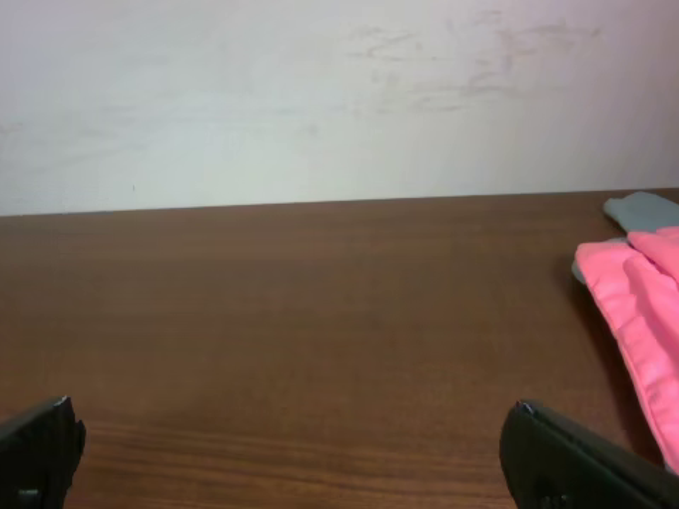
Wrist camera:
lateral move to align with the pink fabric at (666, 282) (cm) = 26.8 to the right
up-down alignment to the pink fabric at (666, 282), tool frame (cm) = 8.3 down
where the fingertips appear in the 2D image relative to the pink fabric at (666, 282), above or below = below
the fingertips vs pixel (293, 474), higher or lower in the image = higher
